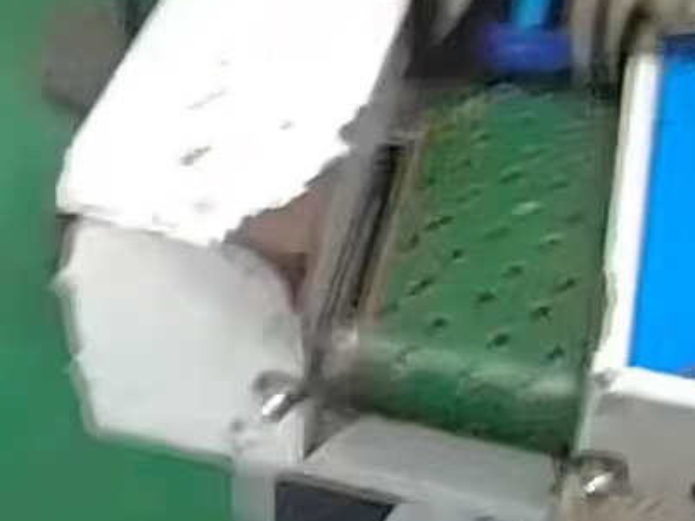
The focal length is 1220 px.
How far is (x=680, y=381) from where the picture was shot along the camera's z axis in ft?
2.166

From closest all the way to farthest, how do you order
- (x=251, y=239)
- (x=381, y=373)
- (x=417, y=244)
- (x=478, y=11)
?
(x=251, y=239)
(x=381, y=373)
(x=417, y=244)
(x=478, y=11)

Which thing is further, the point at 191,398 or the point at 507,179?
the point at 507,179

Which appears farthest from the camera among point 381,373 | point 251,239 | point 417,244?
point 417,244

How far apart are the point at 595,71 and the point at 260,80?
0.912 feet

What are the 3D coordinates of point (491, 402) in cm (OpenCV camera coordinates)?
(8.5, 8.3, 72.2)

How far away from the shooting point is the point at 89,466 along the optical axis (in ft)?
6.197

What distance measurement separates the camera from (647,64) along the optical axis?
2.778 feet

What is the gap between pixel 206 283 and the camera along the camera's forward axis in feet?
2.178

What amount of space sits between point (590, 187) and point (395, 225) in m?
0.151

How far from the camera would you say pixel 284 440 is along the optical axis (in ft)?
2.509

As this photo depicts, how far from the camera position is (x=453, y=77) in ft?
2.930

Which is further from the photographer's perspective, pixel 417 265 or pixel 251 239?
pixel 417 265

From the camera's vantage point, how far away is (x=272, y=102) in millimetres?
743

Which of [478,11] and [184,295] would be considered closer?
[184,295]

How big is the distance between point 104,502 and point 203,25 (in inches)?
49.94

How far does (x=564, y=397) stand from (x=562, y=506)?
0.071m

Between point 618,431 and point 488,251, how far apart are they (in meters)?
0.145

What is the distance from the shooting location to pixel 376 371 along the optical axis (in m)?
0.727

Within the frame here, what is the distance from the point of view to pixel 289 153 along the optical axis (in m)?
0.702

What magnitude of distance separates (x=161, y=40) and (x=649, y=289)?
34.5 cm

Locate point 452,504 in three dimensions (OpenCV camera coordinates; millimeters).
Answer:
(88, 204, 1029)

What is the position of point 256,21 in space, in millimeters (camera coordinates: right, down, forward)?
(-59, -155, 787)
